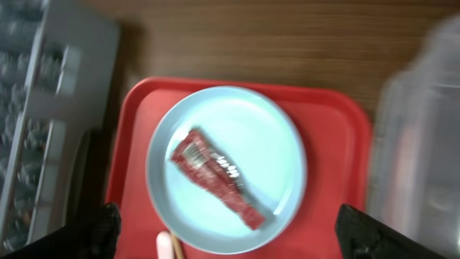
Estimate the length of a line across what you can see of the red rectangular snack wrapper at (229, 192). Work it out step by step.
Actual span ~ 13.1 cm
Edges: (181, 142), (260, 225)
Span in the image = sqrt((260 - 181)**2 + (225 - 142)**2) = 115 px
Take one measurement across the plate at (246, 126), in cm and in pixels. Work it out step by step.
Actual span ~ 18.4 cm
Edges: (146, 170), (306, 170)
Span in the image = 306 - 146 = 160 px
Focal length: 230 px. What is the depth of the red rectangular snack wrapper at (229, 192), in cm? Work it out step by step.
Distance = focal length * actual span / span in the image = 230 * 13.1 / 115 = 26.2 cm
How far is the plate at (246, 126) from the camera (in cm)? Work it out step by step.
Distance = focal length * actual span / span in the image = 230 * 18.4 / 160 = 26.4 cm
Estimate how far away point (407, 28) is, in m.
0.240
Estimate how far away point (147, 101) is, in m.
0.317
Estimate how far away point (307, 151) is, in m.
0.254
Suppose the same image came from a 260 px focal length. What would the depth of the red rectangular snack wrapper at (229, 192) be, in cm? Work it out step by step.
Distance = focal length * actual span / span in the image = 260 * 13.1 / 115 = 29.6 cm
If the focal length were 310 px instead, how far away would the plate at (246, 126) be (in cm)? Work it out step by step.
Distance = focal length * actual span / span in the image = 310 * 18.4 / 160 = 35.6 cm
